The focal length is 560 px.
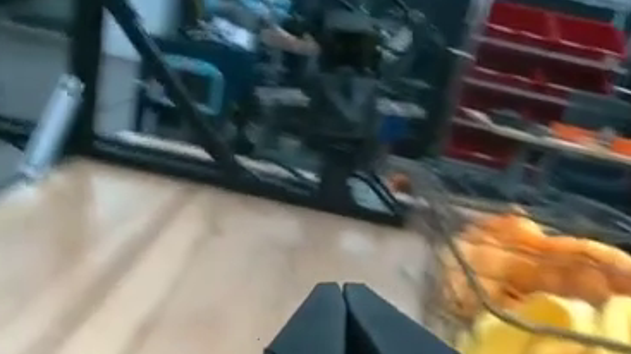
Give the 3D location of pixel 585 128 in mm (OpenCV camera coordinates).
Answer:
(1656, -296, 3511)

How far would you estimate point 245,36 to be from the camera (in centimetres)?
279.6

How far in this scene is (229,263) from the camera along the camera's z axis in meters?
0.54

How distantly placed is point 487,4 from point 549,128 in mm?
1213

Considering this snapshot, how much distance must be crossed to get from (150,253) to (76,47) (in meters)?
0.35

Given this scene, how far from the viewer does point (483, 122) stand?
10.671 feet

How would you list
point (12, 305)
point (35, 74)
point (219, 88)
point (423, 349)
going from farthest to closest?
point (35, 74) > point (219, 88) > point (12, 305) > point (423, 349)

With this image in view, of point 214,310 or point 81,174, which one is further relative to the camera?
point 81,174

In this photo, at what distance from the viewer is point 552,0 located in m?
3.92

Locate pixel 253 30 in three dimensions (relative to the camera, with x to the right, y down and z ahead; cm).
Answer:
(-32.1, -74.6, 288.4)

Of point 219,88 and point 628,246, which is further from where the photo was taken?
point 219,88

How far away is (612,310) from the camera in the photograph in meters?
0.36

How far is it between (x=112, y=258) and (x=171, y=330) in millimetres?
122

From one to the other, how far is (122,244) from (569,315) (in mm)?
390

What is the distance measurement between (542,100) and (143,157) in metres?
3.58

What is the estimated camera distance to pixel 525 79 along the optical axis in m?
4.04

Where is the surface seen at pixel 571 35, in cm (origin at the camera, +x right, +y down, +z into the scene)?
(175.2, -96.6, 394.9)

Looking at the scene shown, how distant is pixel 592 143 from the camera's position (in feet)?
10.02

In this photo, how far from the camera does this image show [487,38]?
3977mm

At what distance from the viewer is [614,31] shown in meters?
3.94

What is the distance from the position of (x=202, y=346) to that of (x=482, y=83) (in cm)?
393.7

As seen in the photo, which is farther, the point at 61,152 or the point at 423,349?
the point at 61,152

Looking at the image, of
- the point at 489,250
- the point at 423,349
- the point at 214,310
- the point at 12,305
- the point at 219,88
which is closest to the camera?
the point at 423,349
